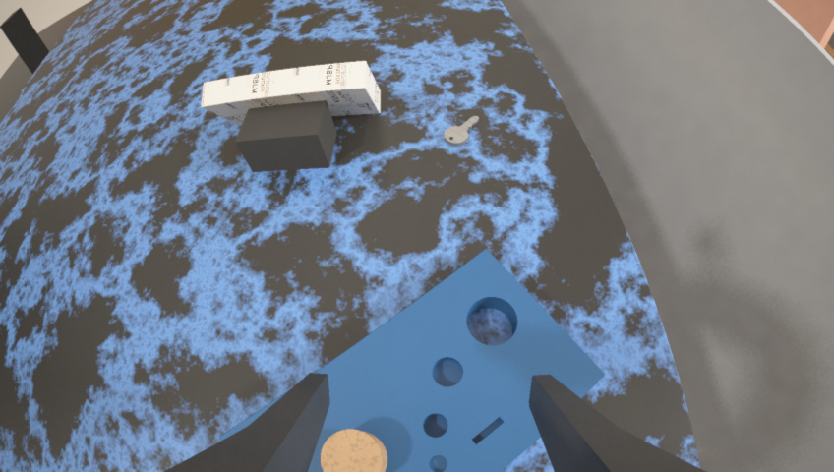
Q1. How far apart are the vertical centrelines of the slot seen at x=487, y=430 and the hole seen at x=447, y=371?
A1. approximately 4.3 centimeters

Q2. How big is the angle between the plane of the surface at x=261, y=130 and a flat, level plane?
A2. approximately 0°

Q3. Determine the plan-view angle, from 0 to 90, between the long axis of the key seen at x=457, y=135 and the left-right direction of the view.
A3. approximately 55°

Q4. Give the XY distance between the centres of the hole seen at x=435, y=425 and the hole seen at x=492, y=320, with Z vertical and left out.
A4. approximately 7.4 centimeters

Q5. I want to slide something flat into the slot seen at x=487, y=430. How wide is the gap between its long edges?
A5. approximately 0.4 centimeters

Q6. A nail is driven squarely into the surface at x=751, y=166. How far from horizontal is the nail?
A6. approximately 0°

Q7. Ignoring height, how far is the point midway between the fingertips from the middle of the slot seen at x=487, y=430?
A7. approximately 3.2 centimeters

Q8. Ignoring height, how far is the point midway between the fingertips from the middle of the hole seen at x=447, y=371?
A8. approximately 2.6 centimeters

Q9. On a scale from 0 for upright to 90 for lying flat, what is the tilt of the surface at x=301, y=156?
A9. approximately 0°

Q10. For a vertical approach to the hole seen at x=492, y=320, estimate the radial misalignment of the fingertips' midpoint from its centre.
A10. approximately 6.7 centimeters

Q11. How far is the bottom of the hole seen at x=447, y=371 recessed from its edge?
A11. approximately 0.9 centimeters

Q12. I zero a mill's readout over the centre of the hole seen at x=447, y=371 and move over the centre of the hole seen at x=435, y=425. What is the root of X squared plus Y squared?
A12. approximately 3.3 centimeters

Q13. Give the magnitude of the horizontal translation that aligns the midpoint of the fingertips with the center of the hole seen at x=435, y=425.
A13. approximately 0.7 centimeters

